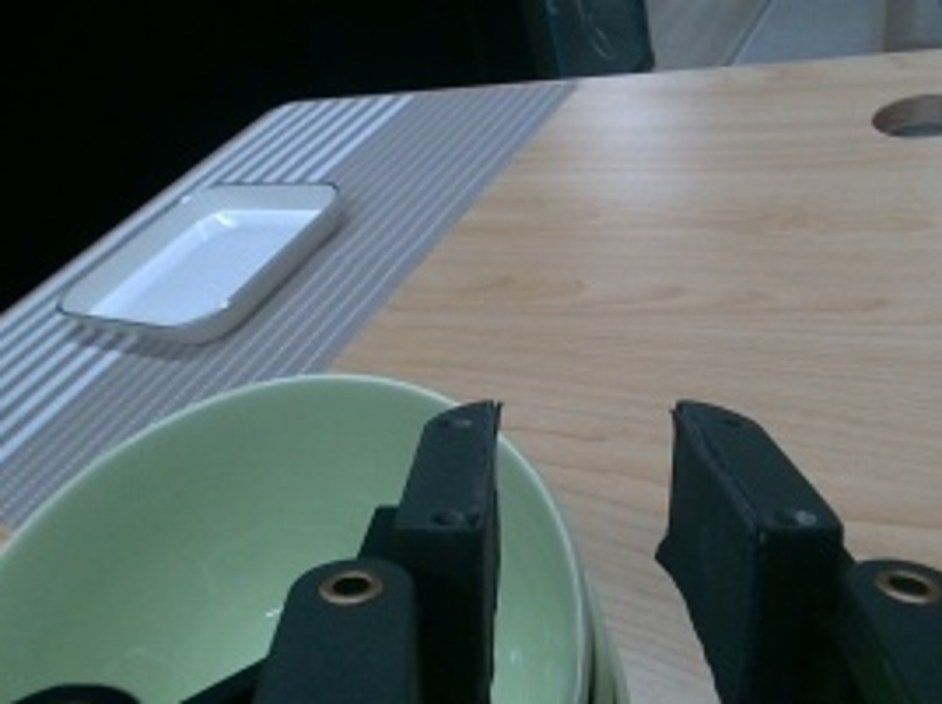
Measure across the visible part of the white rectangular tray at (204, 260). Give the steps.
Real size ≈ 15.7 cm
Edge pixels: (117, 332), (316, 183)
Size in pixels = sqrt((316 - 117)^2 + (332 - 183)^2) = 249 px
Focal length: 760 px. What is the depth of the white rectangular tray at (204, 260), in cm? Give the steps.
Distance from the camera = focal length * real size / size in pixels = 760 * 15.7 / 249 = 47.9 cm
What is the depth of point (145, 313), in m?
0.468
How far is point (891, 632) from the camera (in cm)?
6.4
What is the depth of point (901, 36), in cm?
157.1
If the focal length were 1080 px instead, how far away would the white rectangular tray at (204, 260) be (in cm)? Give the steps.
Distance from the camera = focal length * real size / size in pixels = 1080 * 15.7 / 249 = 68.1 cm
